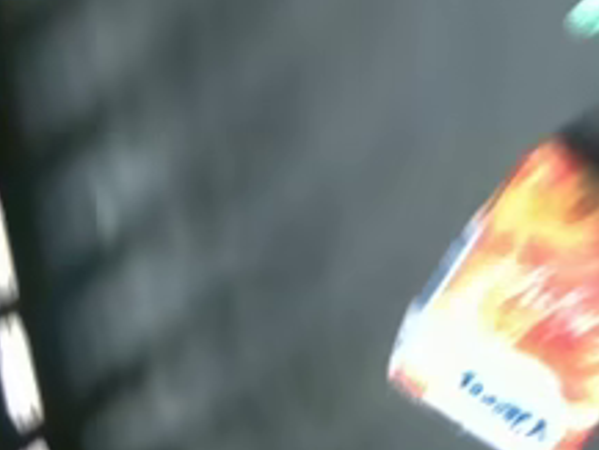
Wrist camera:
At what distance from the camera does point (495, 340) appear?
a) 11.7 centimetres
b) 22.1 centimetres
Answer: b
Not the pixel distance, the real one: how far is point (111, 409) from point (495, 340)?
a) 100.3 centimetres
b) 23.6 centimetres
c) 11.5 centimetres
d) 48.7 centimetres
Answer: c
Report the depth value at point (233, 238).
a) 25.7 centimetres
b) 66.9 centimetres
c) 41.5 centimetres
d) 107.8 centimetres
Answer: a
21 centimetres: is point (230, 409) farther than that from the camera?
a) No
b) Yes
Answer: b
